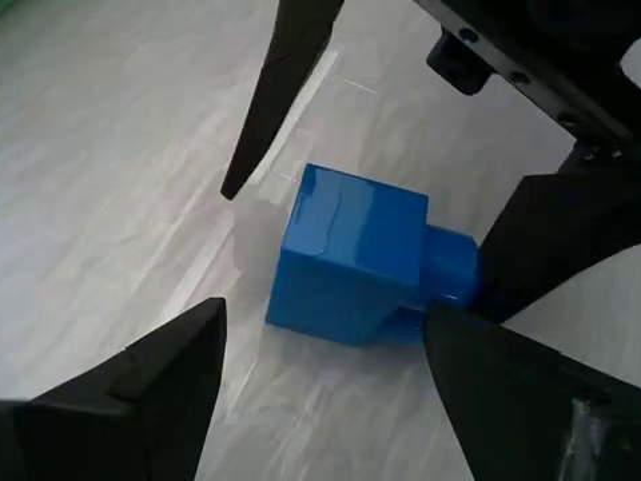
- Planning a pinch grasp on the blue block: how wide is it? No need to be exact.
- 6 cm
